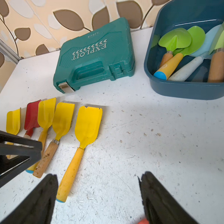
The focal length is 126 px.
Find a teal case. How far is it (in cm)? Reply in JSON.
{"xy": [94, 56], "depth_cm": 35.2}
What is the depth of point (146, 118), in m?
0.277
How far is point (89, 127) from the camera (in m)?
0.306
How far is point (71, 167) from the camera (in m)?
0.279
